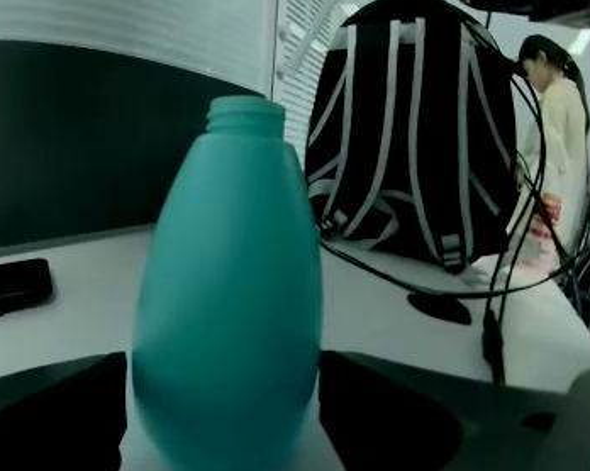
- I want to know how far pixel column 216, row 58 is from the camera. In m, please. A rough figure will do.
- About 0.40 m
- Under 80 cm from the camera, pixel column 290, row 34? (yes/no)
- Yes
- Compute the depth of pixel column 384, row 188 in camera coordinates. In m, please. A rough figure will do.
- About 0.38 m
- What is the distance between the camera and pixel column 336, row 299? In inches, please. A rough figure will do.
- About 10 in
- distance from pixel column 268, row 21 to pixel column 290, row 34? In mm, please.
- About 71 mm
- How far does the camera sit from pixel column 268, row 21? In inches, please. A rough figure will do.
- About 19 in
